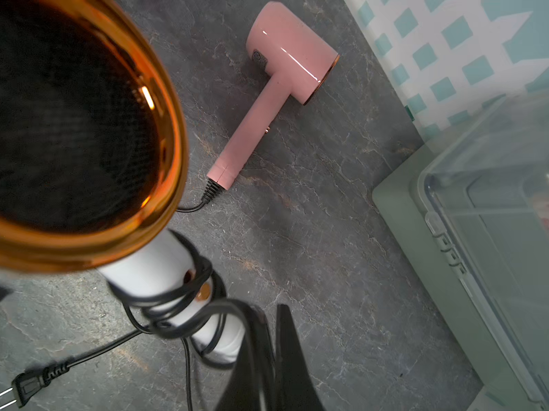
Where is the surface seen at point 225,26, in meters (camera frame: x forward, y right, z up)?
(0.331, -0.073, 0.247)

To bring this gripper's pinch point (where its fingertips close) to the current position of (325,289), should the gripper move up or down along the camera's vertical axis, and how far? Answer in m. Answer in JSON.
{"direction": "down", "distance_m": 0.070}

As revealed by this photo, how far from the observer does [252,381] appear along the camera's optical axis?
6.4 cm

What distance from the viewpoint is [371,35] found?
1.406 feet

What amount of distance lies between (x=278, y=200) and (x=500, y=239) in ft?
0.809

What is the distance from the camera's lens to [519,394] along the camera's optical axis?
34.2 centimetres

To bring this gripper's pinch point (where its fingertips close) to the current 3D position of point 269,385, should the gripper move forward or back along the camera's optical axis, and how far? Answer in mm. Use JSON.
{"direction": "back", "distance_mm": 32}

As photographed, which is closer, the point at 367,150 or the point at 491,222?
the point at 491,222

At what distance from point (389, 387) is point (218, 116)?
0.472 meters

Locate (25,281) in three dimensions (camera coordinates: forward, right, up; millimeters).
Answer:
(250, -282, -80)

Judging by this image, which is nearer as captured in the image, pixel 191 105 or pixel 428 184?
pixel 428 184

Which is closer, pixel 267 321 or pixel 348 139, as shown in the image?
pixel 267 321

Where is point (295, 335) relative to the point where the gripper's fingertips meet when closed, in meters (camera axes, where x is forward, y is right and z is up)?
(-0.017, 0.011, 0.007)

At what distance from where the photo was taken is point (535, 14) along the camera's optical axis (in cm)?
27.9

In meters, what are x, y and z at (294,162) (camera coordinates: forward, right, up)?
(0.352, 0.030, 0.062)

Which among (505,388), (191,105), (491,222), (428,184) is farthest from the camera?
(505,388)

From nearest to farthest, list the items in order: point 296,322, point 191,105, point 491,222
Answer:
1. point 491,222
2. point 191,105
3. point 296,322

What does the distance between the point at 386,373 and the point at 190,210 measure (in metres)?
0.384

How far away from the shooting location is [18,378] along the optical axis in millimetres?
234

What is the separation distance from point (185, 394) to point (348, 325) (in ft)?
0.799

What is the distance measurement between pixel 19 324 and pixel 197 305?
0.277 m

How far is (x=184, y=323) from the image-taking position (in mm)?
128

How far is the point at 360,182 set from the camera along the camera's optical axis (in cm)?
38.3

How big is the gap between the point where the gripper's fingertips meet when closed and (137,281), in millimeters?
63

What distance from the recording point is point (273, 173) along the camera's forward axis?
13.45 inches

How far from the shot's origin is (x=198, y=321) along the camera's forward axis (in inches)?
5.05

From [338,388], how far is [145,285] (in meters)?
0.365
